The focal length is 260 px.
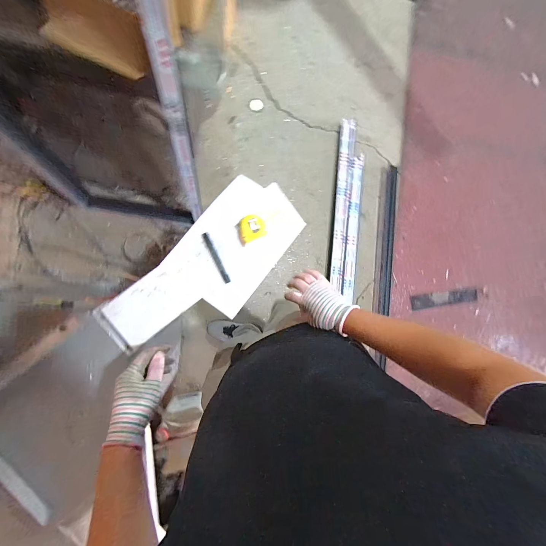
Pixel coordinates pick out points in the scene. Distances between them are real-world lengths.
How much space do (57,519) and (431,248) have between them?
1.843m

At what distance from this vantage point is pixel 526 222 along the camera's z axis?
165.6cm

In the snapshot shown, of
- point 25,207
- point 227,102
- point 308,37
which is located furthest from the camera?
point 308,37

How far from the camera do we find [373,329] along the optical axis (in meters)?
0.454

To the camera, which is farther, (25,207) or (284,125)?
(284,125)

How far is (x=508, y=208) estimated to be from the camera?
5.394ft

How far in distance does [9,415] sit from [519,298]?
7.825ft

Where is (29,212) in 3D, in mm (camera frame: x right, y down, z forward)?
(-1097, -273, 1162)

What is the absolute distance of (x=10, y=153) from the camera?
104.9 cm

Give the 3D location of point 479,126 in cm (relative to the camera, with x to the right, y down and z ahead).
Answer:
(140.4, -99.8, 175.5)

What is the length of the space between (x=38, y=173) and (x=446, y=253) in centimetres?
209.8

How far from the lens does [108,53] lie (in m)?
0.587

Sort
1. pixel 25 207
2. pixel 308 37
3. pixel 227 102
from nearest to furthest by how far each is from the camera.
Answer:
pixel 25 207 < pixel 227 102 < pixel 308 37

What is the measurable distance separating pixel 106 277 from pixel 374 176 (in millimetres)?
1548

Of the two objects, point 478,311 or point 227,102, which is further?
point 478,311

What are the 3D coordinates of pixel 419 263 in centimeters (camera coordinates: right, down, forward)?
(86.9, -5.8, 153.6)

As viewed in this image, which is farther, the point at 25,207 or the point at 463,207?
the point at 463,207

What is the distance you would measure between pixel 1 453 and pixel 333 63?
216.8 centimetres

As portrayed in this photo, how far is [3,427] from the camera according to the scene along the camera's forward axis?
1.669 ft

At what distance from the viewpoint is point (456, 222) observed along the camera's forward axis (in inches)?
62.35

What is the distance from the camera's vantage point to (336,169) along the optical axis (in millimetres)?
1456

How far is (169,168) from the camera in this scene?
3.786 feet

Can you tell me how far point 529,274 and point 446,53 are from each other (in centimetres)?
148.5
